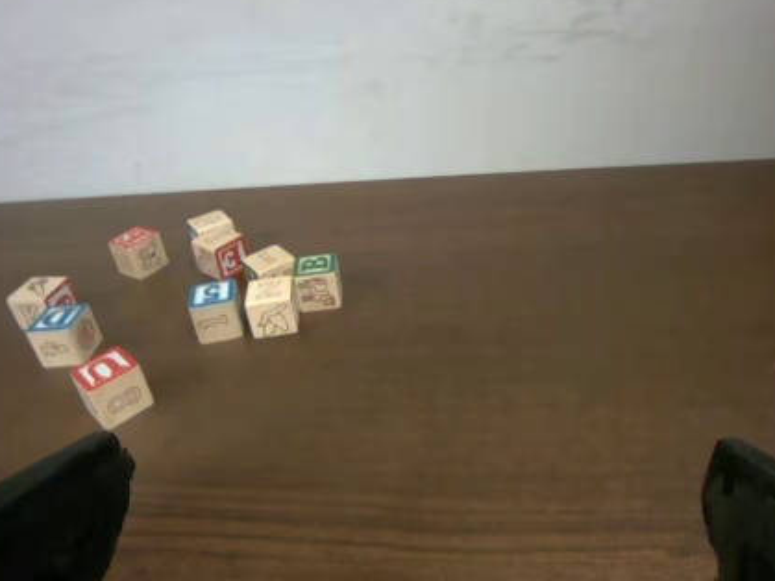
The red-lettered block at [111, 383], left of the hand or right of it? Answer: left
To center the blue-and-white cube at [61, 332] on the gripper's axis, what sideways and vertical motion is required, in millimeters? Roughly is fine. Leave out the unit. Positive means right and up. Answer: -229, -140
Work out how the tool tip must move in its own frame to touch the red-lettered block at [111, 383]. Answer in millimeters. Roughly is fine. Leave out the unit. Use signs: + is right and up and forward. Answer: -173, -141, 203
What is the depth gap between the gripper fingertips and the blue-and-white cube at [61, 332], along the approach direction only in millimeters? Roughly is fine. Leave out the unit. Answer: 255
